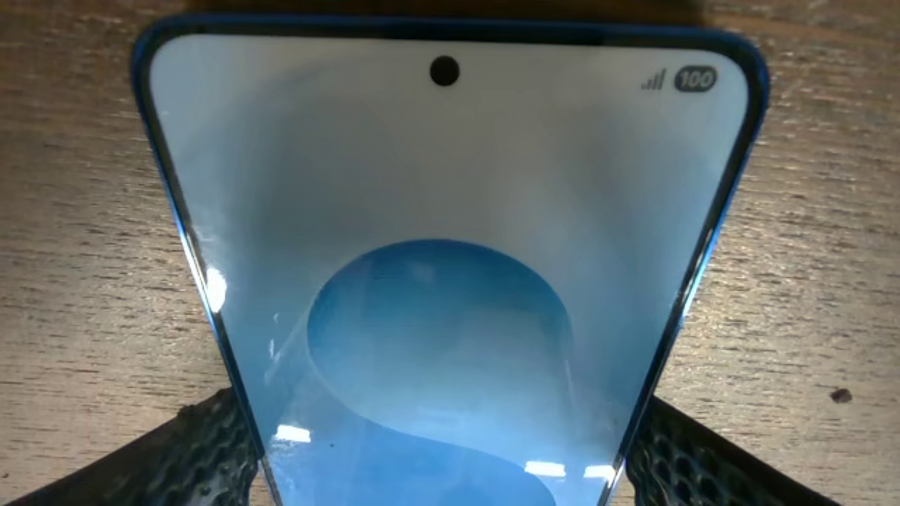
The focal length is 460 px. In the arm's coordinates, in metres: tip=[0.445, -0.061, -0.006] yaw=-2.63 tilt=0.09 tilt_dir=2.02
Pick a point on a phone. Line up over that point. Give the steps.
Phone: pixel (452, 182)
Spot straight below the gripper: (446, 415)
Error right in the image ≈ 0.000 m
Error up in the image ≈ 0.055 m
Image right, in the arm's axes = (cos(yaw), sin(yaw)) = (cos(-2.63), sin(-2.63)) = (-0.872, -0.490)
Image up, in the arm's axes = (-sin(yaw), cos(yaw)) = (0.490, -0.872)
Move = error right × image right + error up × image up = 0.000 × (-0.872, -0.490) + 0.055 × (0.490, -0.872) = (0.027, -0.048) m
Target = tip + move = (0.445, -0.061) + (0.027, -0.048) = (0.472, -0.109) m
Distance to move = √(0.027² + (-0.048)²) = 0.055 m
Lined up before the move (within 0.02 m)? 0.055 ≥ 0.02, so no
